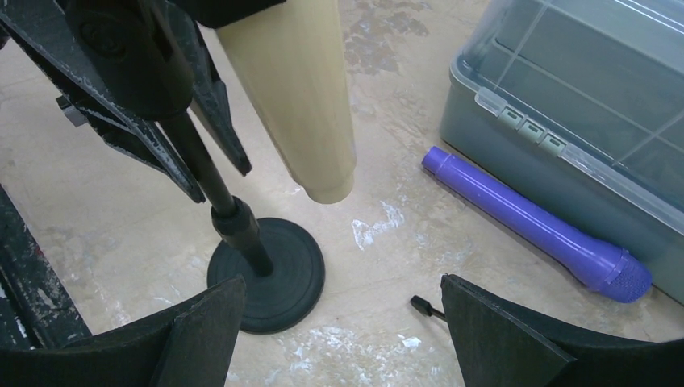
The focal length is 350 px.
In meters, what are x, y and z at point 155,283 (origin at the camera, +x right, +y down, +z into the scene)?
(-0.184, 0.082, 0.331)

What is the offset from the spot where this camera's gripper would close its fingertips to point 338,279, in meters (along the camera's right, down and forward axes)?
(-0.007, 0.043, 0.193)

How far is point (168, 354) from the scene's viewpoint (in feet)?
0.267

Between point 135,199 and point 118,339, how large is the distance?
0.340 metres

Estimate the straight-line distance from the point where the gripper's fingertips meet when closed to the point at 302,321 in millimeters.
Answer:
197

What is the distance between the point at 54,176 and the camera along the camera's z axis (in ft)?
1.225

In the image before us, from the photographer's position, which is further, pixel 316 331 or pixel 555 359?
pixel 316 331

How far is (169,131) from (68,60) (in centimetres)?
4.9

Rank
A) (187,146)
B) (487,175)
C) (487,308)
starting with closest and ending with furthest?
1. (487,308)
2. (187,146)
3. (487,175)

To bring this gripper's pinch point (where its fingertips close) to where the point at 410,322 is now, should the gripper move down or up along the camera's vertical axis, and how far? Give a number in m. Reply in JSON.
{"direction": "down", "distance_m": 0.081}

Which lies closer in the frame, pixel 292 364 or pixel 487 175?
pixel 292 364

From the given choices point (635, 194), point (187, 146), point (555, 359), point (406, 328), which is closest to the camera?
point (555, 359)

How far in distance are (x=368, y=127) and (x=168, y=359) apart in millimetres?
362

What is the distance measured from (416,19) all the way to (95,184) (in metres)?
0.459

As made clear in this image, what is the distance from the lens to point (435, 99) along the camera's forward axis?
43.9cm

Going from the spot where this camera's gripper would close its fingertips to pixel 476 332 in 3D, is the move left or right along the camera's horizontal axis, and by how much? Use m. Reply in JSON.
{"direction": "right", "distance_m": 0.042}

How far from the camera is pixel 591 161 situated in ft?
0.900

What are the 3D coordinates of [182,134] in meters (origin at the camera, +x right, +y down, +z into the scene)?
(-0.063, -0.024, 0.133)

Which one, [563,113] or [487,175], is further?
[487,175]

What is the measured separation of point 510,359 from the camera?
87 mm

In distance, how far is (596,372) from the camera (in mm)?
57

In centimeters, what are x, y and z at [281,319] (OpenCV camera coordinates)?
(-5.9, 10.8, 30.9)

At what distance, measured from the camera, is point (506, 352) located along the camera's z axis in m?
0.088

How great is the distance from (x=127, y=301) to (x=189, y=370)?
0.287 metres

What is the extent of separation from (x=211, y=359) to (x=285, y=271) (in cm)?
22.0

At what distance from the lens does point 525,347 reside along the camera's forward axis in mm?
79

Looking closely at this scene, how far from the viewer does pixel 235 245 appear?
228 mm
